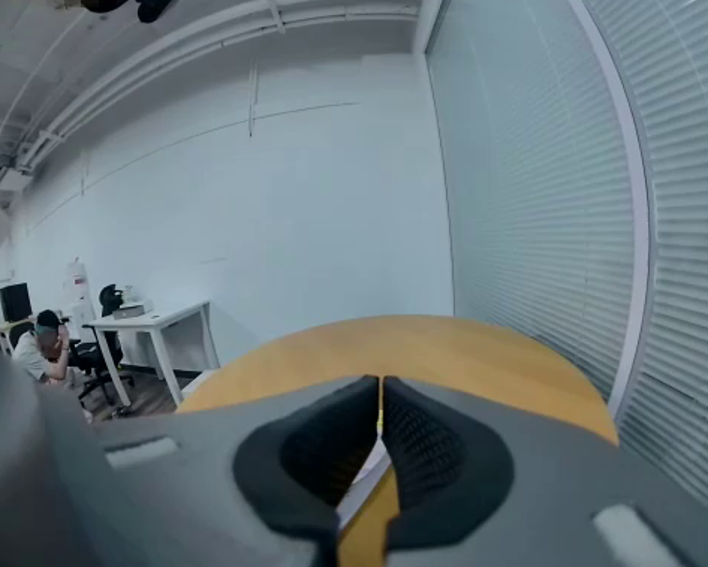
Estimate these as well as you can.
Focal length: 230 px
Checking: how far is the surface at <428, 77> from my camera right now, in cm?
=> 118 cm
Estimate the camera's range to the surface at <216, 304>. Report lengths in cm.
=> 184 cm
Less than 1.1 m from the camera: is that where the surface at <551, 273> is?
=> yep
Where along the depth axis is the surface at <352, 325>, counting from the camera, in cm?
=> 94 cm
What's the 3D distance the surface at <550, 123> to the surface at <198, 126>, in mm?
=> 2529 mm
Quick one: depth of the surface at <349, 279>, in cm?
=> 172 cm
